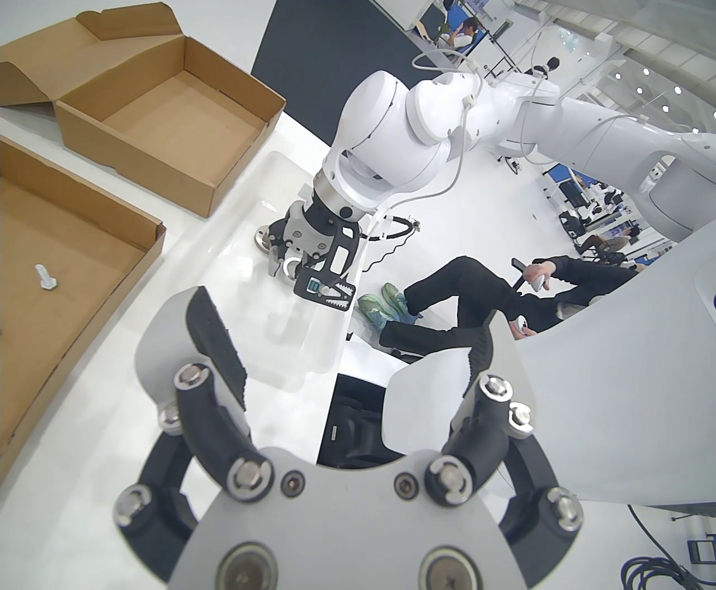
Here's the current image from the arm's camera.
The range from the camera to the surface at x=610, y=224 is 195.7 in.
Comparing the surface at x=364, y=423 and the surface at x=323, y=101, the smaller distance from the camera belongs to the surface at x=364, y=423.
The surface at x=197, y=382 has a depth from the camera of 2.9 in.
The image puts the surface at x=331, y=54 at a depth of 35.4 in.
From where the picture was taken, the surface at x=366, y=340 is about 55.4 in away.
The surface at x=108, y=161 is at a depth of 13.4 in.
